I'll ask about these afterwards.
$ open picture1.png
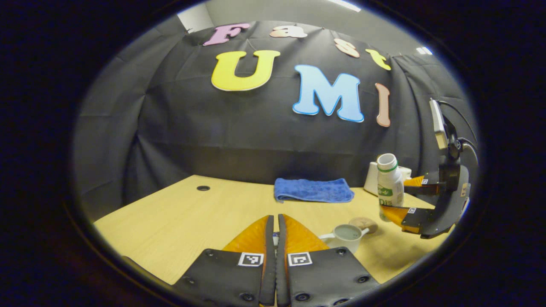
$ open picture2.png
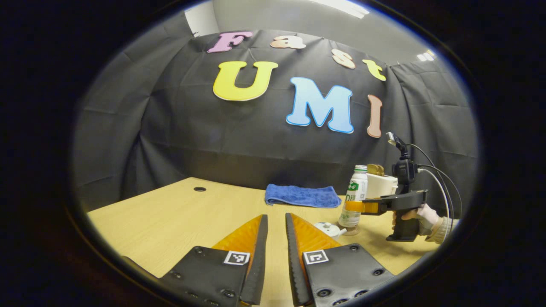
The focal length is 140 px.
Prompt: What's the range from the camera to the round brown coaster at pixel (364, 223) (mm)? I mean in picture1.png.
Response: Roughly 286 millimetres

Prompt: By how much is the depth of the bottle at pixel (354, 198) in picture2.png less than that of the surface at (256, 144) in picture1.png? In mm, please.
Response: 302 millimetres

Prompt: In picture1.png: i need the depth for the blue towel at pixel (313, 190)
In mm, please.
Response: Roughly 527 millimetres

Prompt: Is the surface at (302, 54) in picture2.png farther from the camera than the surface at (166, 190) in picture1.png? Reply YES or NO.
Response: YES

